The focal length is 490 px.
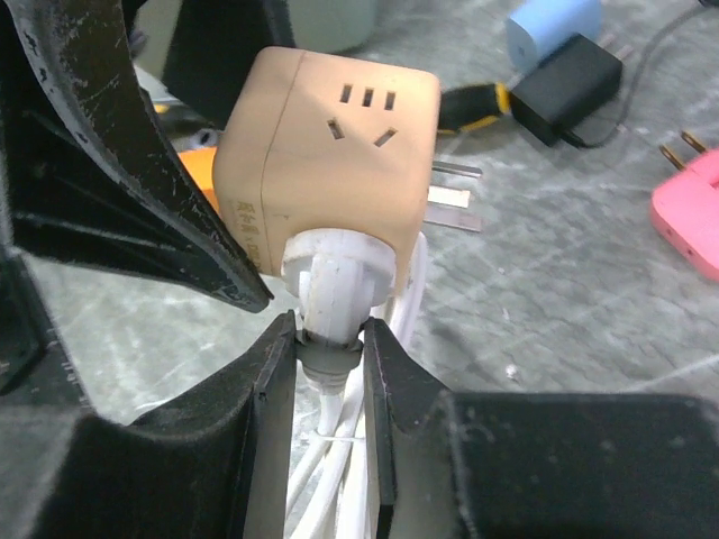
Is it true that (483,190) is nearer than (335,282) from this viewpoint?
No

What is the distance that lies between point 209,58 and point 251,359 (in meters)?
0.117

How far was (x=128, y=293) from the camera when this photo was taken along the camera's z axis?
0.367 m

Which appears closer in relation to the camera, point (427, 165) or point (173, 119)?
point (427, 165)

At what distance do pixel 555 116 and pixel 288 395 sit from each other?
0.691 ft

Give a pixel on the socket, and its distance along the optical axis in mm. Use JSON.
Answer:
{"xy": [319, 156], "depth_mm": 127}

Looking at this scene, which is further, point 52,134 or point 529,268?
point 529,268

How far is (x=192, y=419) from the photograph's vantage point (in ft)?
0.234

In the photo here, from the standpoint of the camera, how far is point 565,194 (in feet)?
0.869

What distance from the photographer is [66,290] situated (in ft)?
1.300

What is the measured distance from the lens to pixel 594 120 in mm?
271

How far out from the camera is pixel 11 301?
403mm

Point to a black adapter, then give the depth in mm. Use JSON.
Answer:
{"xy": [570, 83], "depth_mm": 257}

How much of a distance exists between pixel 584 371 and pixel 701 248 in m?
0.075

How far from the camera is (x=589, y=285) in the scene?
0.245 m

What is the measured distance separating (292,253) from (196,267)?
41 millimetres

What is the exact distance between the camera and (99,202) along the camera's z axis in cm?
13.4

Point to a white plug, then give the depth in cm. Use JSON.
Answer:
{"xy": [335, 282], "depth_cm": 12.7}

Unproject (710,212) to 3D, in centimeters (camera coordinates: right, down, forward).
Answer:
(15.9, -2.6, 22.1)

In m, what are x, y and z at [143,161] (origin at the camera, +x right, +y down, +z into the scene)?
(-0.050, -0.025, 0.112)
